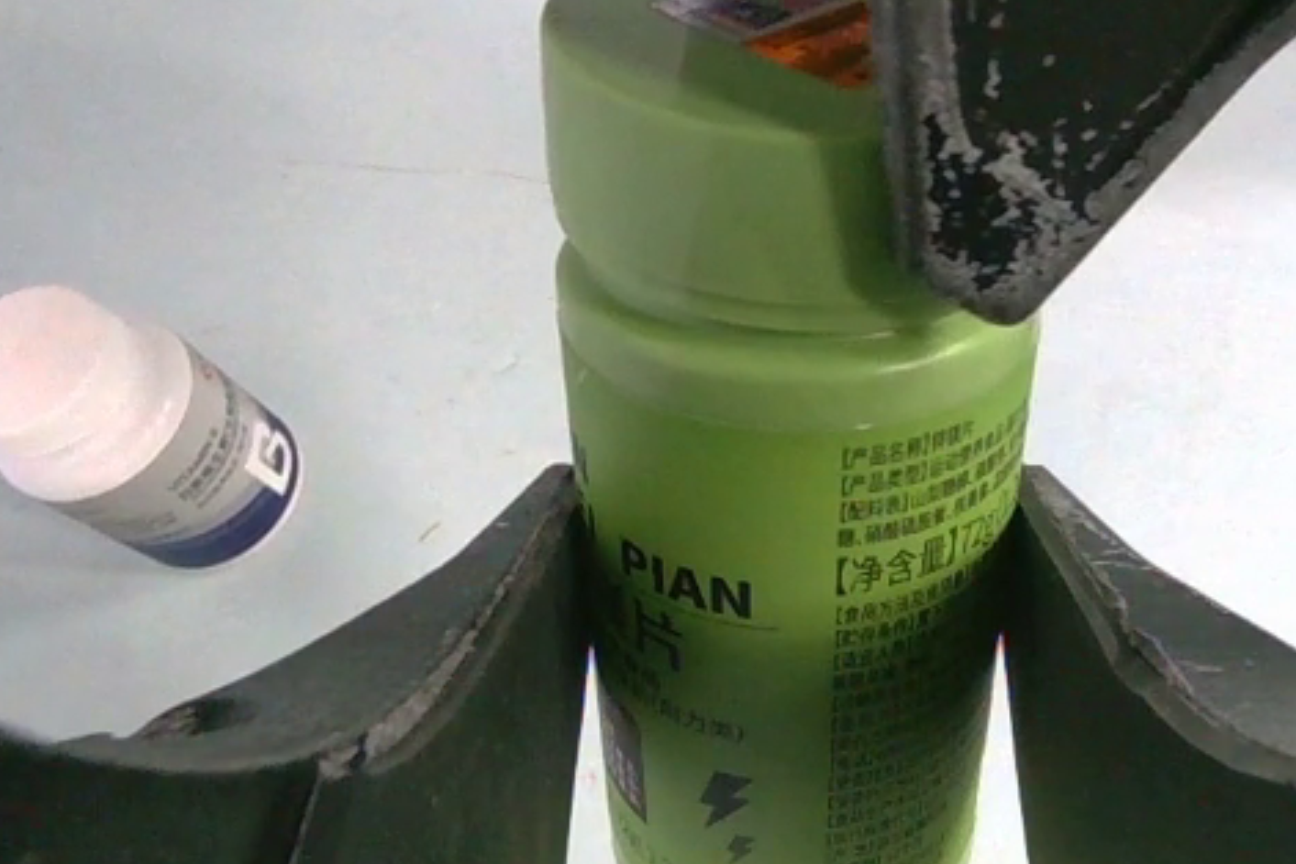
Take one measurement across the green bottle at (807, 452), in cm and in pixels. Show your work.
Physical size ≈ 4.6 cm
Opposite edges: (578, 476), (1021, 431)
Size in pixels = √((1021 - 578)² + (476 - 431)²) = 445 px
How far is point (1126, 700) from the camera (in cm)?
9.3
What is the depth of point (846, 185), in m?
0.095
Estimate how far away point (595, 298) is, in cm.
11.1
